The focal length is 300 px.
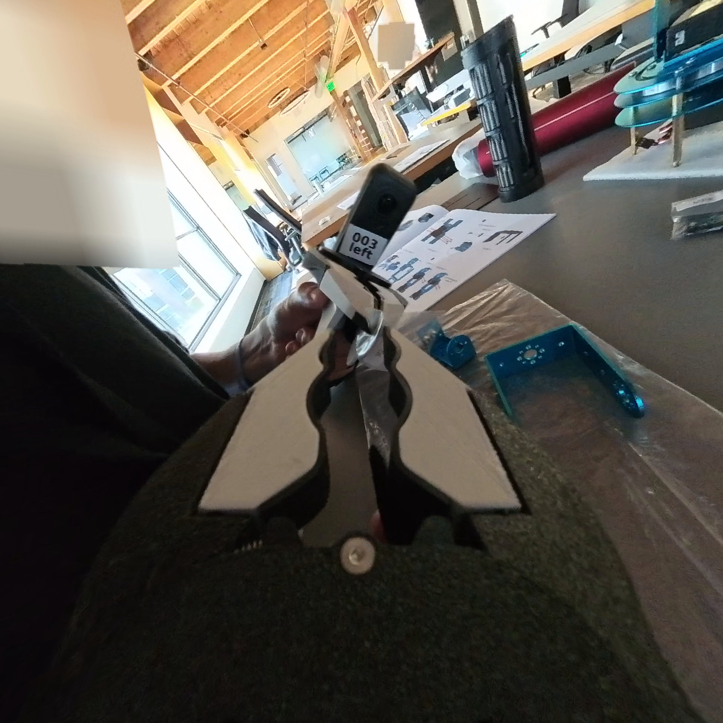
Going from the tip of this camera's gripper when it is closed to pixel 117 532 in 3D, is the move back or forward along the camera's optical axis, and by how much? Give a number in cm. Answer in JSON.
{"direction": "back", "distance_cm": 9.4}

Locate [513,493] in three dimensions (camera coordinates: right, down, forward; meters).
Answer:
(0.033, 0.028, 0.065)

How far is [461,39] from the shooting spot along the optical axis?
16.116 ft

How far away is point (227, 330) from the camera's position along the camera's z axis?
3.11m

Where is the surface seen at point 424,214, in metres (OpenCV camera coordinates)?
(0.113, -0.265, 0.545)

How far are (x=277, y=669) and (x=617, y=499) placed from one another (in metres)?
0.16

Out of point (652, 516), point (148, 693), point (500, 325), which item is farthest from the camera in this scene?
point (500, 325)

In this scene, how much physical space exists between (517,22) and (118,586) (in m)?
7.19

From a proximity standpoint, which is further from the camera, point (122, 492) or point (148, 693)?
point (122, 492)

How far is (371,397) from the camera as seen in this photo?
279mm

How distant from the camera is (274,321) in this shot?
29.1cm

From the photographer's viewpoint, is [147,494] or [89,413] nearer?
[147,494]

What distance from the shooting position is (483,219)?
429mm

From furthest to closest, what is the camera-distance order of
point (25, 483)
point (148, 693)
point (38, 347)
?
point (38, 347) → point (25, 483) → point (148, 693)

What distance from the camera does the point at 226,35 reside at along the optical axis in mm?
4457

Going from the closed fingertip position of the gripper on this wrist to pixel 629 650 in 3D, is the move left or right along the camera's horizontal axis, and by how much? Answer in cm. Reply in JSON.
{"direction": "right", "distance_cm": 4.0}

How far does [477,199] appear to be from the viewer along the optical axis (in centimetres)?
50.1

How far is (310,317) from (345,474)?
0.13m

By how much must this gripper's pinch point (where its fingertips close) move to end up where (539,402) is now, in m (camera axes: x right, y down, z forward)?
(0.112, 0.041, 0.037)

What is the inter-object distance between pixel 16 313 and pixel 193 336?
311.4 cm

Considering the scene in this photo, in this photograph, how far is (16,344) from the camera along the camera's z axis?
18.2 cm

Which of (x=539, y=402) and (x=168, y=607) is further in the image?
(x=539, y=402)

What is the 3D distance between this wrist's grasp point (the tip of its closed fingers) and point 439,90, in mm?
3417

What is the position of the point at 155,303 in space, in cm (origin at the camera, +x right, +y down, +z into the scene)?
(-188.9, -52.9, 277.9)

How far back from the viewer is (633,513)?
130mm

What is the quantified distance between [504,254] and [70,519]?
16.29 inches
